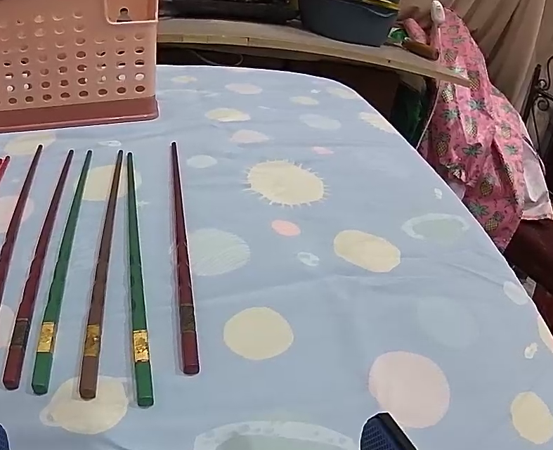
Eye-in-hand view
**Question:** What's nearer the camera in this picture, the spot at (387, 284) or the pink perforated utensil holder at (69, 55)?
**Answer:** The spot at (387, 284)

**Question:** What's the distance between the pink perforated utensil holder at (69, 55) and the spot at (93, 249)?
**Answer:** About 23.3 cm

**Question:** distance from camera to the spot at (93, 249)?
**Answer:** About 25.1 cm

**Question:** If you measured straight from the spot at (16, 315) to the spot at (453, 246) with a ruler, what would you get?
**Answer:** About 30.1 cm

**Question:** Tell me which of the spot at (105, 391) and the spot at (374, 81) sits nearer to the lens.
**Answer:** The spot at (105, 391)

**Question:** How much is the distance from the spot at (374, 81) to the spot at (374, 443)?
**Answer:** About 95.1 cm

